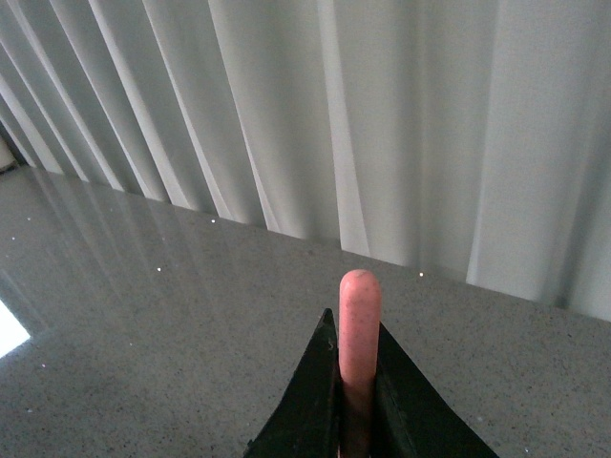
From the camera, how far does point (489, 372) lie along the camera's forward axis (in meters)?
0.39

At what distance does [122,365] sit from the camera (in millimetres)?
490

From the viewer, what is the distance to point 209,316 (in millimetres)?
542

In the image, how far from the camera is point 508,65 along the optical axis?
321 mm

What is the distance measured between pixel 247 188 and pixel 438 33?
41.7 centimetres

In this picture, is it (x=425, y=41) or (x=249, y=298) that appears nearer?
(x=425, y=41)

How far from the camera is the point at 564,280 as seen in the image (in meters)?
0.46

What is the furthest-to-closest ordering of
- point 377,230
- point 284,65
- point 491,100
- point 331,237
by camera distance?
point 331,237
point 377,230
point 284,65
point 491,100

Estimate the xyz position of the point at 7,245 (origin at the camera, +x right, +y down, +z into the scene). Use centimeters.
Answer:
(-71.0, 2.8, 89.4)

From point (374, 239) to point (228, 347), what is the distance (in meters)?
0.25

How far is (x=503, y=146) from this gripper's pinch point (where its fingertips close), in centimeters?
34.1

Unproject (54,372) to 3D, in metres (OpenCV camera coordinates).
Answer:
(-0.336, 0.186, 0.503)

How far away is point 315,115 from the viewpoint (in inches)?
20.55

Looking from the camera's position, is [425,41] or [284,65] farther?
[284,65]

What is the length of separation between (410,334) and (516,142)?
0.777ft

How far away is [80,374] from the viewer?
1.612ft

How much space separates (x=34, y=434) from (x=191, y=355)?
0.18m

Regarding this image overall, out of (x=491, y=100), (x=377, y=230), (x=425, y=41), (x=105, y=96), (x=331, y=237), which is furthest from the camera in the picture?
(x=105, y=96)

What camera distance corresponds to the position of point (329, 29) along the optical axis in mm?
390

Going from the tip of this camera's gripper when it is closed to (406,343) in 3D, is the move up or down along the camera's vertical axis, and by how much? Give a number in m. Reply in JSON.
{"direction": "down", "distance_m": 0.104}

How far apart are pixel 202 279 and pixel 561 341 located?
0.49 metres

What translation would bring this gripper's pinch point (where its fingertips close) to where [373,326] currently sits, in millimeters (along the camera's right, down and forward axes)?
(5, -4, -26)

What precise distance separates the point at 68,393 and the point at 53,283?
0.31 meters

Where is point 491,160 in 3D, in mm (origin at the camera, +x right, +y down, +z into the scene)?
(187, -74, 382)

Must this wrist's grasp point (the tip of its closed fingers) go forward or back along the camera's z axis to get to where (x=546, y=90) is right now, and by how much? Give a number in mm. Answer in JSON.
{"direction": "forward", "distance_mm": 224}

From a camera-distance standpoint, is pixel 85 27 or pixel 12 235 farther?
pixel 12 235

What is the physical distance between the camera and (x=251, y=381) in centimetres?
43.6
